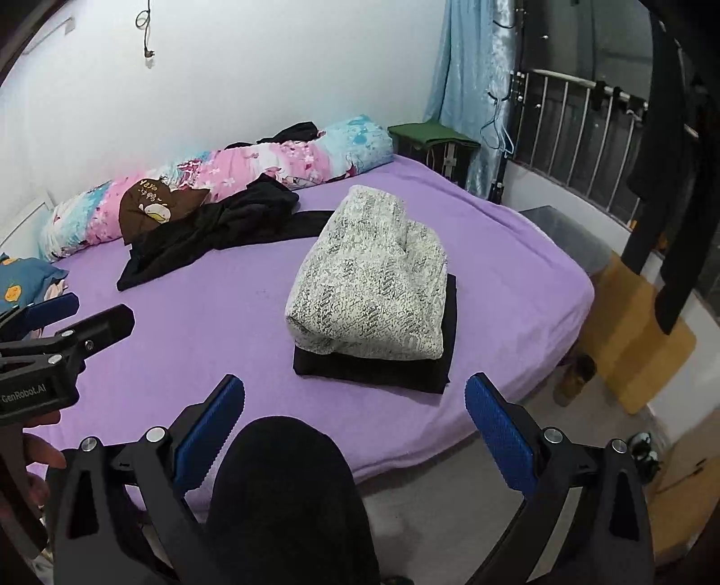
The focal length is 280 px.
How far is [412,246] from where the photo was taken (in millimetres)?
518

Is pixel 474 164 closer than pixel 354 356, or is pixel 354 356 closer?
pixel 354 356

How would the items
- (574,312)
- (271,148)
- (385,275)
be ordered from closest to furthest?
(385,275)
(574,312)
(271,148)

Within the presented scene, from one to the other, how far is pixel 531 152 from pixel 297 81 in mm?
1244

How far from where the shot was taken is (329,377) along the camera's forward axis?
445 millimetres

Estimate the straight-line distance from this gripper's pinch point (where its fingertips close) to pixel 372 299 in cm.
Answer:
25.7

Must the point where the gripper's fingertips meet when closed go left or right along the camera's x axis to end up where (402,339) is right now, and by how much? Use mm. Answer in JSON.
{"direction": "right", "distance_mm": 62}

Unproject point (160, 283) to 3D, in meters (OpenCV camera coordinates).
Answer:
(-0.540, -0.051, 0.633)

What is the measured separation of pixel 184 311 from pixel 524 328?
0.768 meters

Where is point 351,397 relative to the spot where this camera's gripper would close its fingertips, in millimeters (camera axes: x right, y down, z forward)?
(-10, 115, 298)

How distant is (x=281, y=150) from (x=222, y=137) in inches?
15.35

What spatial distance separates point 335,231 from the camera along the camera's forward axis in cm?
46.8

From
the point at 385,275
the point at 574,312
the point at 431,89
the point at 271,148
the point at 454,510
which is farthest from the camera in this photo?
the point at 431,89

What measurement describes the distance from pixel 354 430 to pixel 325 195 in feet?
2.788

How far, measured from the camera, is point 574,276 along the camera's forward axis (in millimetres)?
609

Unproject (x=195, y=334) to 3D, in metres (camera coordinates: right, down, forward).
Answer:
(-0.341, 0.068, 0.519)

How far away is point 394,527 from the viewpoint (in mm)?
649

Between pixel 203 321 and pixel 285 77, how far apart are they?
4.181ft

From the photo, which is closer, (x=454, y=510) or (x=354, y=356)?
(x=354, y=356)

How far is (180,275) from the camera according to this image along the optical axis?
661 millimetres

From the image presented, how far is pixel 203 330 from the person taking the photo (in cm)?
52.6

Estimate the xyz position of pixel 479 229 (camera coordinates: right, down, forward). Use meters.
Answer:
(0.368, -0.217, 0.765)

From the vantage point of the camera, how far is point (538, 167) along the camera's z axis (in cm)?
105.8

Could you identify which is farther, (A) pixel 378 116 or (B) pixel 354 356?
(A) pixel 378 116

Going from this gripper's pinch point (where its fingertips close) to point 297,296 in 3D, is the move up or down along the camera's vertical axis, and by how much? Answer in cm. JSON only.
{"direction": "up", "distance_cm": 4.4}

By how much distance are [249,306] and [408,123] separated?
152.5 cm

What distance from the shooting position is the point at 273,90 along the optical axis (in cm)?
106.9
